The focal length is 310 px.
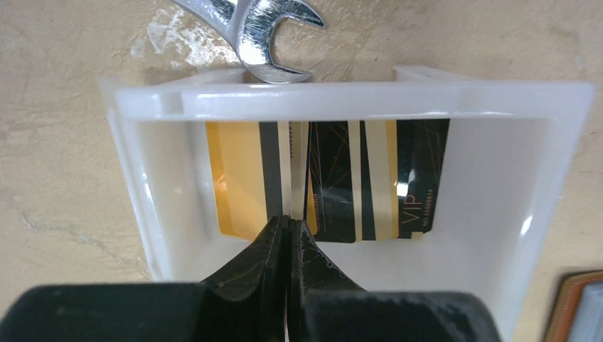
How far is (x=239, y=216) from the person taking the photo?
7.14 inches

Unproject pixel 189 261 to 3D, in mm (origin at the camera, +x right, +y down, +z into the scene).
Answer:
(-69, 52, 178)

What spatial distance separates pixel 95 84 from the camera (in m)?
0.168

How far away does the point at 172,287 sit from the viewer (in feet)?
0.109

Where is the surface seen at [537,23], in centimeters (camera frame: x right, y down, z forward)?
(11.6, -7.5, 15.1)

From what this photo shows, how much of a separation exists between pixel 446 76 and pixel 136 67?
0.528 ft

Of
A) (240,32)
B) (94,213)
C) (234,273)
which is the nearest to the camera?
(234,273)

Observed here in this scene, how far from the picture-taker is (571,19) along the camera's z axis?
15.0 cm

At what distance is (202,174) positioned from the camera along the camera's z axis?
0.607ft

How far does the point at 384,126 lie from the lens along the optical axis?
15.9 cm

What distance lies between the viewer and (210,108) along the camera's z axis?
3.63 inches

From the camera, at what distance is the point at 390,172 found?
0.169 m

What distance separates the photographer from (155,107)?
92 mm

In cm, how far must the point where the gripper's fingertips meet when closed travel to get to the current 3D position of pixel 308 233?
3.1

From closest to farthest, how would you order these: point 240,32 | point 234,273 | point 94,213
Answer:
point 234,273
point 240,32
point 94,213

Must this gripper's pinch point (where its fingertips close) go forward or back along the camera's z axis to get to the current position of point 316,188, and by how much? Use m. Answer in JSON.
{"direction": "forward", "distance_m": 0.021}

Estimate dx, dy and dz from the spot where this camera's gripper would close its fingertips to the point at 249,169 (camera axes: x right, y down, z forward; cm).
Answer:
(-2.3, -2.6, 2.0)

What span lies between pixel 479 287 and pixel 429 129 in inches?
3.14

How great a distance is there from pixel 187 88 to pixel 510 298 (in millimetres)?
140

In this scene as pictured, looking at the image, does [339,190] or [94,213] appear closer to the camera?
[339,190]

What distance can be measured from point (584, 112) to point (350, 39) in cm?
10.3

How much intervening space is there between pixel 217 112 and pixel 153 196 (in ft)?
0.247

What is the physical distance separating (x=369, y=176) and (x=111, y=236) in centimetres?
17.8

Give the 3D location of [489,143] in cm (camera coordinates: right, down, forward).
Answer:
(7.6, -1.2, 12.5)

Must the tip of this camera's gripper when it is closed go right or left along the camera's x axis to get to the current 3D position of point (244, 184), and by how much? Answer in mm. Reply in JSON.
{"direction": "left", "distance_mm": 27}

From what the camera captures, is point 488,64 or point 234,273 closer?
point 234,273

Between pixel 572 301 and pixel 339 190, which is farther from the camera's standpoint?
pixel 572 301
